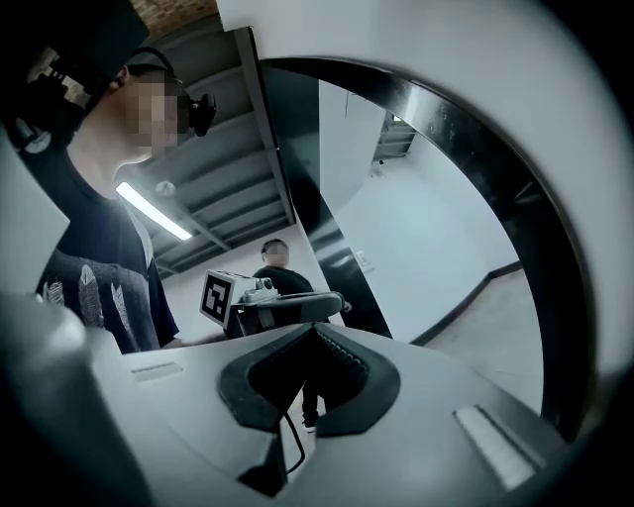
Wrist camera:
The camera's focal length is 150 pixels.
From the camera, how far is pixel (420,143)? It's roughly 244 cm from the lens.
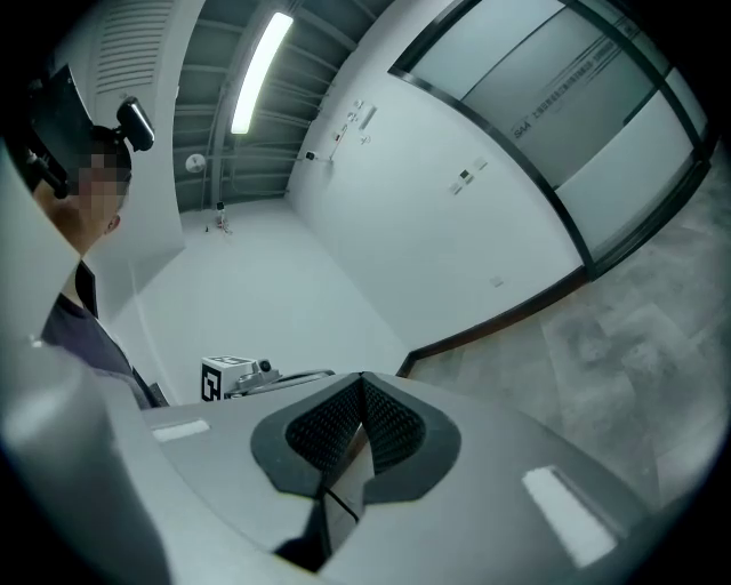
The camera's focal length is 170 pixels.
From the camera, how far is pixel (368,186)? It's roughly 168 cm from the lens.
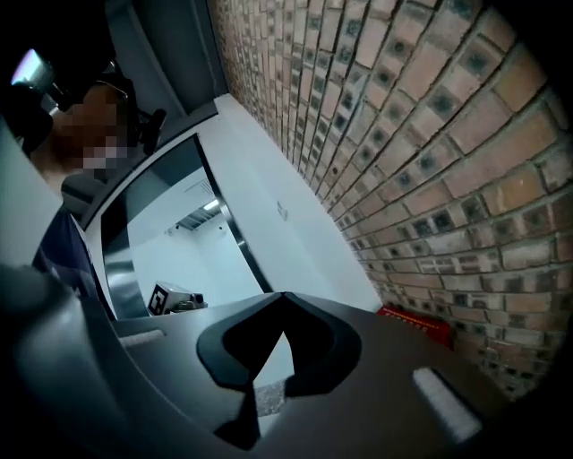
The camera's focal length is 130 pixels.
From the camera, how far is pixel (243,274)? It's roughly 384 cm from the lens.
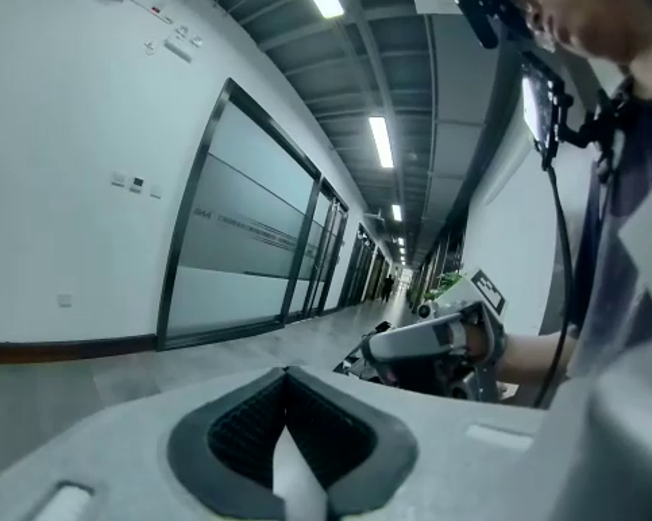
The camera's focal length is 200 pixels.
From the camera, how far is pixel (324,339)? It's roughly 309 cm from the lens.
